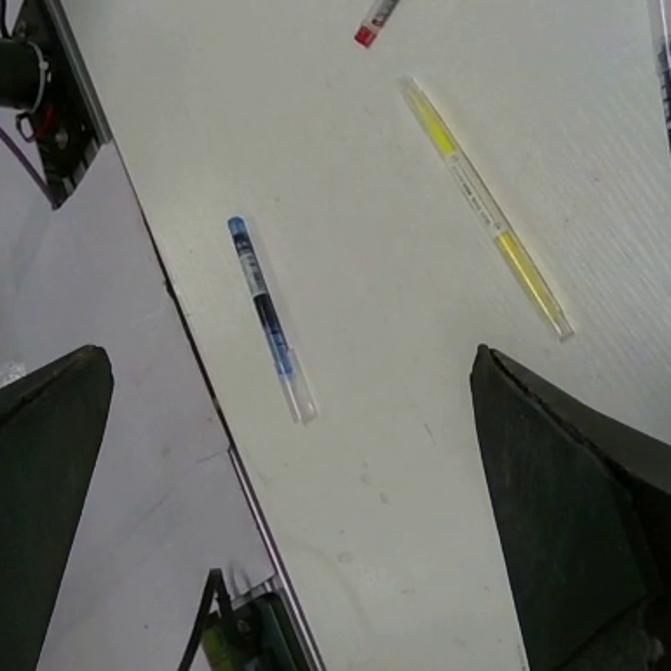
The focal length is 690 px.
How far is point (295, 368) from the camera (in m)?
0.422
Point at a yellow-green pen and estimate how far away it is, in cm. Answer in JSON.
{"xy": [476, 192], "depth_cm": 32.6}
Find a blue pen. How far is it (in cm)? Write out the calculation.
Pixel: (293, 384)
Opposite edges: (230, 218), (307, 419)
Size in the image = √((307 - 230)² + (419 - 218)²) = 215 px
Real size ≈ 14.0 cm
Depth = focal length · real size / size in the image = 690 · 14.0 / 215 = 44.9 cm
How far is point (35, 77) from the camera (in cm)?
63.1
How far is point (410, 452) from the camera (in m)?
0.362
